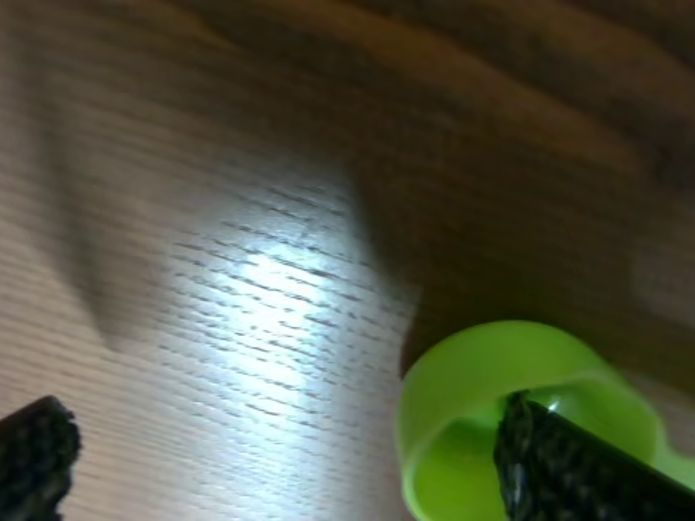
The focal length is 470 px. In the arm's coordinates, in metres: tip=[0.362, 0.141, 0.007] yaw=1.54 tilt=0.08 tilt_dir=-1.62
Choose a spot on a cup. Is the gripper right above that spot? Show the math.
Cup: at (433, 411)
Spot straight below the gripper: (289, 376)
Offset right in the picture ≈ 0.027 m
Offset up in the picture ≈ 0.012 m, after correcting for the viewing angle (in raw pixels, the point is below the landing spot)
Picture right, in the arm's axes = (cos(yaw), sin(yaw)) = (cos(1.54), sin(1.54)) = (0.031, 1.000)
Picture up, in the arm's axes = (-sin(yaw), cos(yaw)) = (-1.000, 0.031)
Move = offset right × picture right + offset up × picture up = 0.027 × (0.031, 1.000) + 0.012 × (-1.000, 0.031) = (-0.011, 0.027) m
New position = tip + move = (0.362, 0.141) + (-0.011, 0.027) = (0.351, 0.168) m
Length of the move = √((-0.011)² + 0.027²) = 0.029 m
Lined up (within 0.02 m)? 0.029 ≥ 0.02, so no
